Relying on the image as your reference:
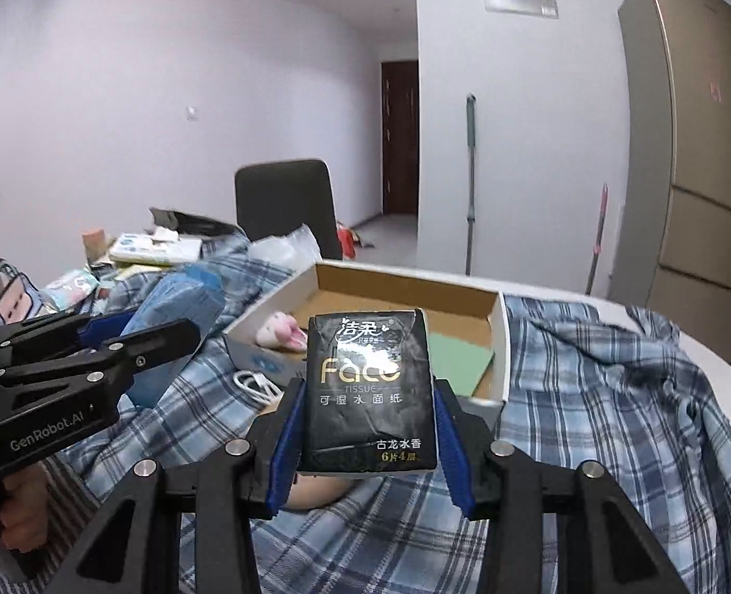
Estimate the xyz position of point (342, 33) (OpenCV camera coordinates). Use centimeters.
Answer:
(-23.9, -281.4, 256.3)

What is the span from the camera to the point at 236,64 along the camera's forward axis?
5.329ft

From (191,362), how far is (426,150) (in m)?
1.330

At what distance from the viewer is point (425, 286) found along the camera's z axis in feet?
1.246

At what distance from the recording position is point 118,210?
1.231 metres

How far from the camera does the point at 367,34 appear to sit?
2.996 m

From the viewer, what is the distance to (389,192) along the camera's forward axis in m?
4.219

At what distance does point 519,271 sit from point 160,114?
2.020m

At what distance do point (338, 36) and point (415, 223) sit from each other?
2.431m

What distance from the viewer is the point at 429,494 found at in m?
0.177

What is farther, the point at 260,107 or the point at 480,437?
the point at 260,107

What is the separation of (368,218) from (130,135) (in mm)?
3089

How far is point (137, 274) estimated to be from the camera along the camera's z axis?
36.2cm

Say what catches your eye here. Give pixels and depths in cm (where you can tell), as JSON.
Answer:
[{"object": "green sheet", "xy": [457, 357], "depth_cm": 29.3}, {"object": "white cable", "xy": [257, 386]}, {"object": "dark chair", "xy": [285, 205], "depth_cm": 108.5}, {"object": "pink plush toy", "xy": [278, 330], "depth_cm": 30.4}, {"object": "blue plaid cloth", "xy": [602, 399], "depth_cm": 22.2}, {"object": "open cardboard box", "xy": [505, 351], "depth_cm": 25.3}]

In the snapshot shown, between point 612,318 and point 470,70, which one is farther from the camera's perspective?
point 470,70

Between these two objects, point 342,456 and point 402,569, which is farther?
point 402,569

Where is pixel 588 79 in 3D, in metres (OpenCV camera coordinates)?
(0.927, -0.912, 0.859)

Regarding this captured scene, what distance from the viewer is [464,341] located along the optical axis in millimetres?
331
